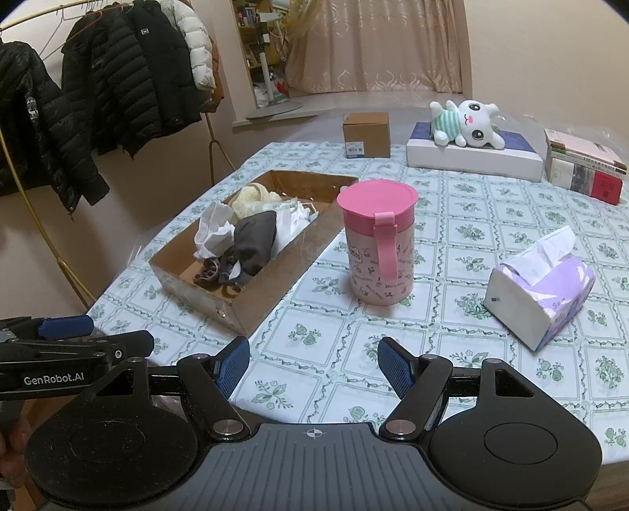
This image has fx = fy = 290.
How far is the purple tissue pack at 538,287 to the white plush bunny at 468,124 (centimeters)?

50.0 cm

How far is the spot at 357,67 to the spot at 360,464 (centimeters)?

244.7 cm

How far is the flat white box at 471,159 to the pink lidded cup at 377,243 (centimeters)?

49.2 cm

